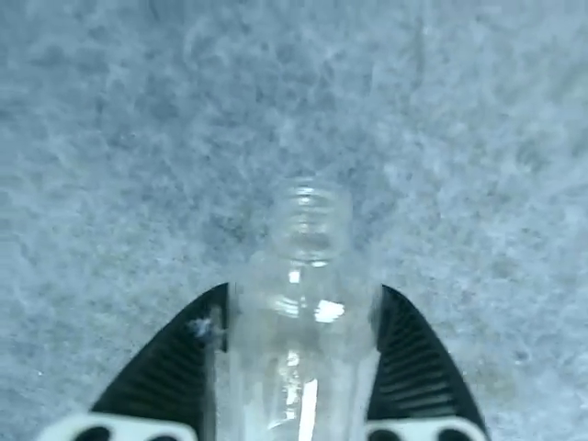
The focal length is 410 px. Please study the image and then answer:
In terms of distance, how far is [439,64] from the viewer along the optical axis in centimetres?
9.8

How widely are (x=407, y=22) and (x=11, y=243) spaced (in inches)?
5.36

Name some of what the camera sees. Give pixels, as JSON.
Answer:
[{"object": "clear uncapped bottle", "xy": [311, 231]}]

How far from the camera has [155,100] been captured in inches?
4.25

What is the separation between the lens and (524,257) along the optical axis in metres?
0.121

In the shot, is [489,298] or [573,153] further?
[489,298]

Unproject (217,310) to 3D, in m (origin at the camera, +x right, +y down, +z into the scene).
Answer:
(-0.023, 0.023, 0.108)

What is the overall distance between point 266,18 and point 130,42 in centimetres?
3.4

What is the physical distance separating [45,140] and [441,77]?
4.22 inches

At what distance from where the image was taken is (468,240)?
120 mm

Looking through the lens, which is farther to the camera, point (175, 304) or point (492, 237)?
point (175, 304)

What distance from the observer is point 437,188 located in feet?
0.370

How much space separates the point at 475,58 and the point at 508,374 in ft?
0.351

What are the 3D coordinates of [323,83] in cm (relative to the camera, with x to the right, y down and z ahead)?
(0.5, -3.4, 10.2)

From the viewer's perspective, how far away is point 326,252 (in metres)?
0.119

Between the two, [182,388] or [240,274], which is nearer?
[182,388]

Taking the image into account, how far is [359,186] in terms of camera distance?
0.375 feet

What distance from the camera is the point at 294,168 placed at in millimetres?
114
